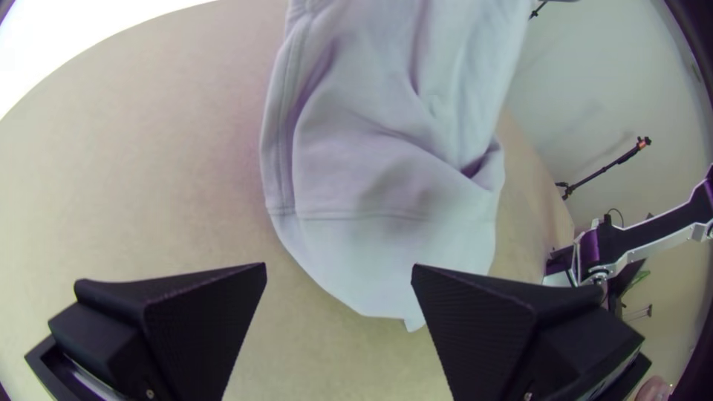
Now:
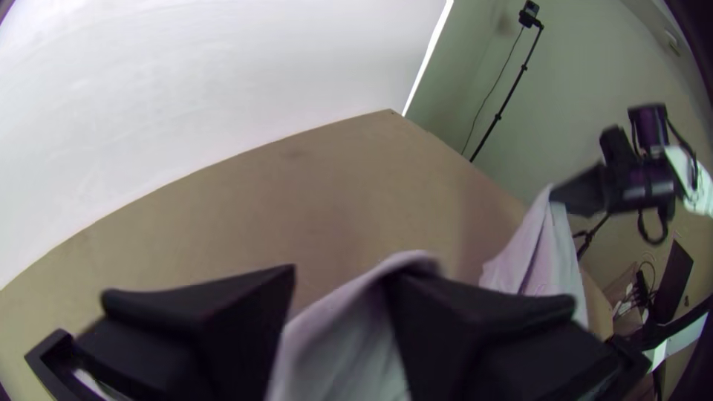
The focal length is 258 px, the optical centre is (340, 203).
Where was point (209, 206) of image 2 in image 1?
[229, 14]
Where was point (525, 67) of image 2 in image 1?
[535, 11]
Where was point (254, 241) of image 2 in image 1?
[259, 31]
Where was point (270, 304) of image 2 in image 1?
on the gripper
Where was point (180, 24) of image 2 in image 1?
out of view
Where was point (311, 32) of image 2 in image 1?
out of view
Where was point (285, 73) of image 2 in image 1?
out of view
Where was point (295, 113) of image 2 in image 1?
out of view
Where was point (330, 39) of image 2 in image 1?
out of view
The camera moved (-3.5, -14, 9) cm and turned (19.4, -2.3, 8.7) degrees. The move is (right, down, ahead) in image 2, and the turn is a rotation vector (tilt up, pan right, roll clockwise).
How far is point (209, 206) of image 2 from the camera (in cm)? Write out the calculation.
Match in image 1: (229, 14)
Lens distortion: too large to triangulate
Depth by eye ≈ 24.5 cm
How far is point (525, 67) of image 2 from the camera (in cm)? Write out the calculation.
Match in image 1: (535, 11)
Lens distortion: too large to triangulate
Depth by eye ≈ 86.2 cm
